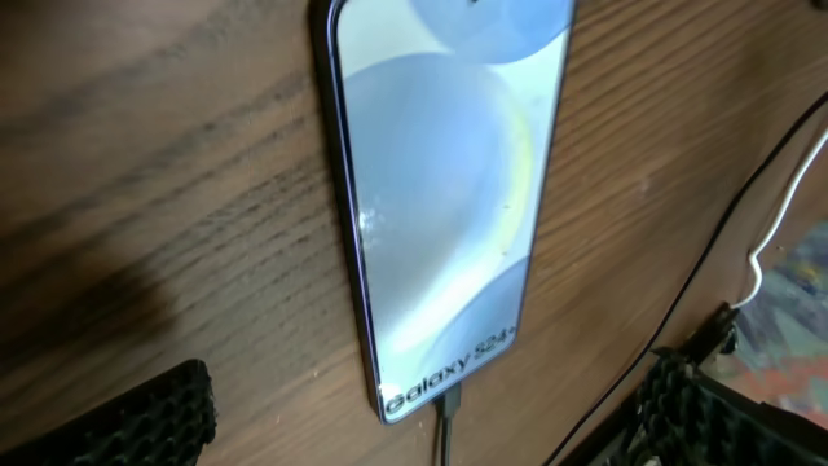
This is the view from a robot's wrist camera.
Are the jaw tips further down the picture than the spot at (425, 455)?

no

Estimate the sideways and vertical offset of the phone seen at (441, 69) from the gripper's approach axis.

0.7 centimeters to the right and 6.3 centimeters up

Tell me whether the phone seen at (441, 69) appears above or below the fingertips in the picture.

above

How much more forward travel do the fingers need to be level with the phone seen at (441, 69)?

3.8 centimeters

